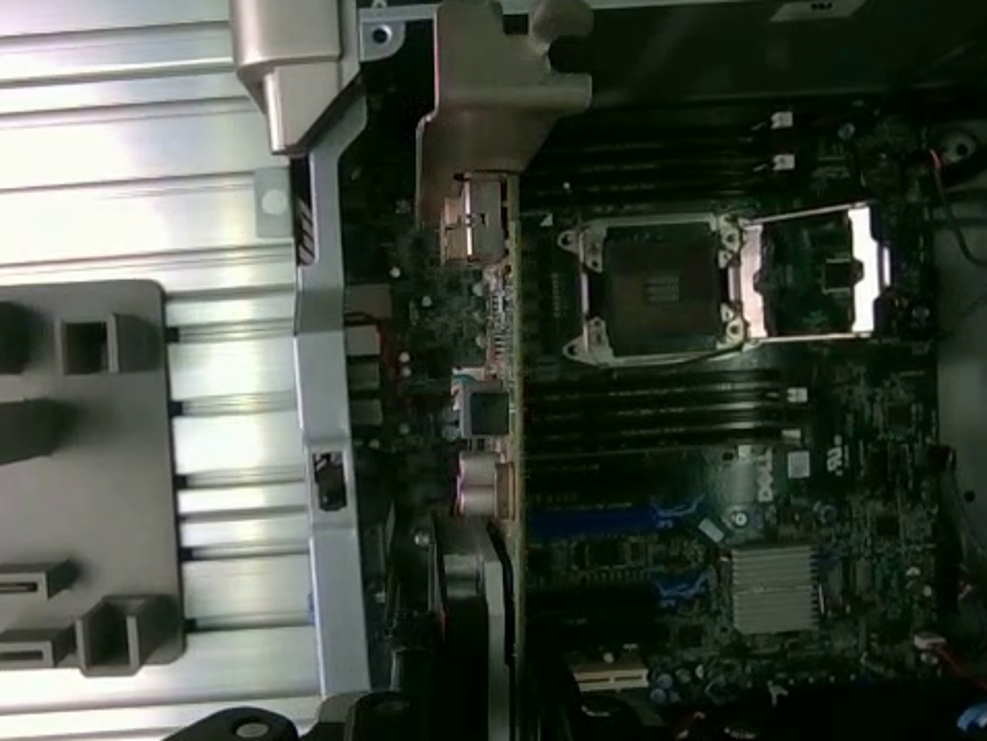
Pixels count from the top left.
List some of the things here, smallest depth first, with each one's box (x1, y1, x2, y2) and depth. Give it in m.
- silver cpu chip: [557, 213, 745, 366], 0.413 m
- blue plastic part: [654, 569, 710, 609], 0.414 m
- green computer motherboard: [343, 93, 956, 706], 0.415 m
- blue plastic part: [528, 497, 704, 540], 0.420 m

